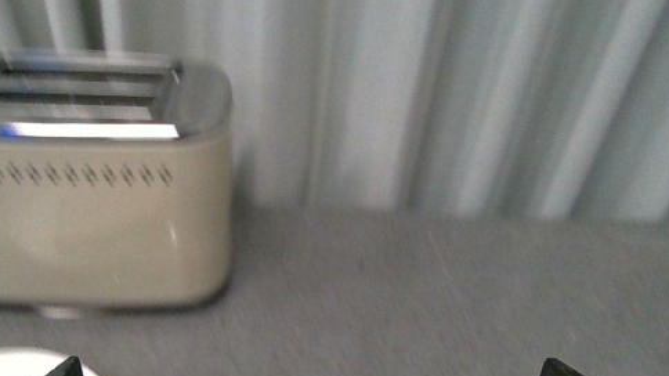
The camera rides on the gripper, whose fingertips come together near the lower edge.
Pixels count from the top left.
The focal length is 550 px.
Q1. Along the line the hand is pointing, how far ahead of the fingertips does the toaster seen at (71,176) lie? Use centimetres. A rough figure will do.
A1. About 29cm along the axis.

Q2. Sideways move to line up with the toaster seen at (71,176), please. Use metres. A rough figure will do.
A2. Approximately 0.14m to the left.

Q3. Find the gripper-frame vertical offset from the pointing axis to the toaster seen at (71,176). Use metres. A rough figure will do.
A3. Move the gripper 0.08m down.

